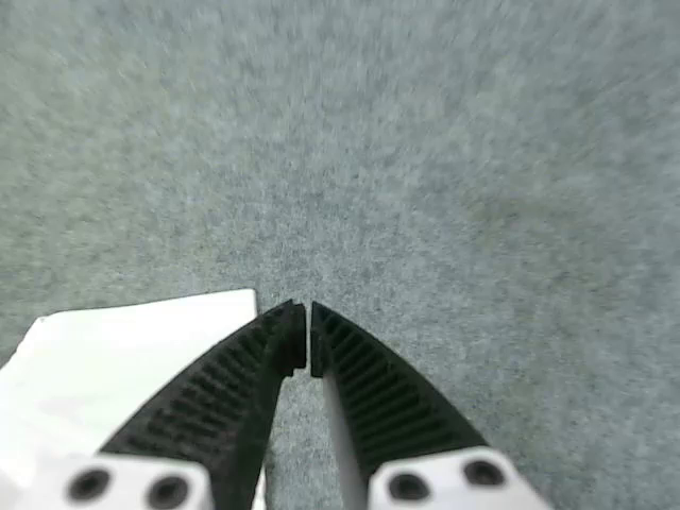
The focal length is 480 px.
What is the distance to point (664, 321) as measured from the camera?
263 millimetres

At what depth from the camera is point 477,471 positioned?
0.08 m

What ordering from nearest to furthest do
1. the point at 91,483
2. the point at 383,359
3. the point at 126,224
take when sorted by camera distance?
the point at 91,483
the point at 383,359
the point at 126,224

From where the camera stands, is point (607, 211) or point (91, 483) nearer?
point (91, 483)

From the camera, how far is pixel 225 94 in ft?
0.84

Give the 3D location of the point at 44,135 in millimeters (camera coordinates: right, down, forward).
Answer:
(-150, -59, 250)

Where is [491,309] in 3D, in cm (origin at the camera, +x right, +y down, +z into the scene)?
(8.4, 3.2, 25.8)

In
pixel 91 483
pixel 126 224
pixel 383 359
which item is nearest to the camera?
pixel 91 483

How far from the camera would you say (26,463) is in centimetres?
23.9

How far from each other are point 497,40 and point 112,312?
0.826ft

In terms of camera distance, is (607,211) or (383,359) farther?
(607,211)

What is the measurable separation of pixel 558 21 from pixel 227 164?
19.9 cm

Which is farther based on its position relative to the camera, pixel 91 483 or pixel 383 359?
pixel 383 359

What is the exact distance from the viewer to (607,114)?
26.9 centimetres

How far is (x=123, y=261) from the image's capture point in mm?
249

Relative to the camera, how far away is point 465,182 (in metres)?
0.26

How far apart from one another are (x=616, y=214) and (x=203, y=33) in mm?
244

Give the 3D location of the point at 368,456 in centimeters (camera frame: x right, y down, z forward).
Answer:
(0.6, 3.5, 8.1)

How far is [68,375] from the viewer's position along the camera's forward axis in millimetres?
243

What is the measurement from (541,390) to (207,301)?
0.18 meters

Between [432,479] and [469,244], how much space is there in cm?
20.0

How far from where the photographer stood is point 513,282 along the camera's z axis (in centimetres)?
26.0

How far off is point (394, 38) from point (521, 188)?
4.20 inches
